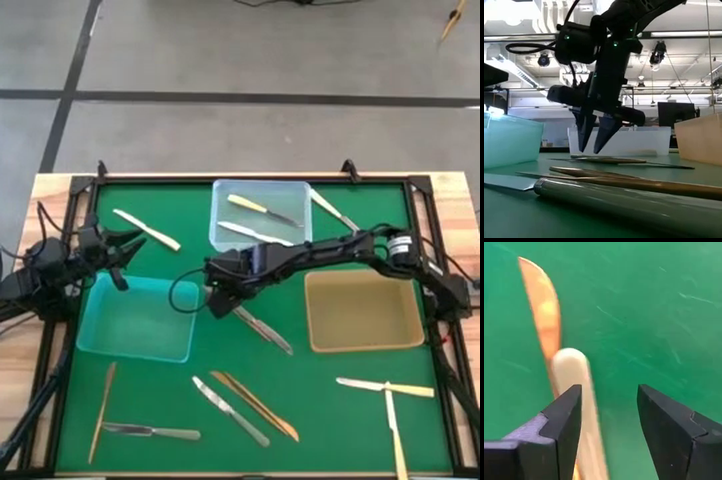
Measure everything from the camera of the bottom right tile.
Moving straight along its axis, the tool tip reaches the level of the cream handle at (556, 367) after 1.7 centimeters.
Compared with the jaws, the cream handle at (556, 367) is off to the left.
